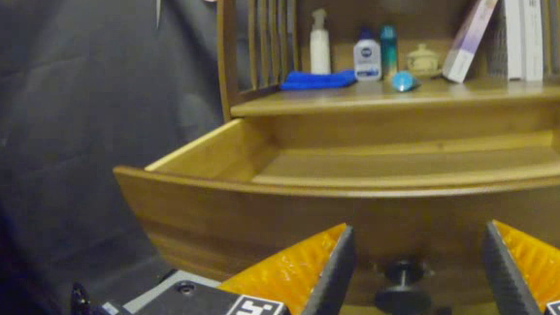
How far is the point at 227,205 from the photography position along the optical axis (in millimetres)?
216

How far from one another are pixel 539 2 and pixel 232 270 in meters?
0.65

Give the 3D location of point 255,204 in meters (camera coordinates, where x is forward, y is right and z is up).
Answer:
(0.204, -0.018, -0.035)

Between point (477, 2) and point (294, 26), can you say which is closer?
point (477, 2)

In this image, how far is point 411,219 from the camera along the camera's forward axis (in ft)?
0.53

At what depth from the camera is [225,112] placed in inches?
18.34

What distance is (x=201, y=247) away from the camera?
0.25 m

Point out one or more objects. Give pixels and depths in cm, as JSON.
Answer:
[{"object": "square black-and-white marker", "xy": [255, 310], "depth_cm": 8.4}]

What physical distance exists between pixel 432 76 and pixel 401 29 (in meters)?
0.16

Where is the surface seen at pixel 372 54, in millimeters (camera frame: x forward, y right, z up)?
(632, 195, 260)

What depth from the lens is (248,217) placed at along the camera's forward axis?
21.2 cm

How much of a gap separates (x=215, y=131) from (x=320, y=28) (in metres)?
0.42

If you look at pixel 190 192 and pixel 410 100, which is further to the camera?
pixel 410 100

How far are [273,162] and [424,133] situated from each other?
0.26 meters

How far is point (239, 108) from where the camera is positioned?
46.5 centimetres

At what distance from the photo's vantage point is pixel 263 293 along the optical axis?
0.10 meters

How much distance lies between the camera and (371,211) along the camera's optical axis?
171mm

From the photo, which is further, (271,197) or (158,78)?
(158,78)
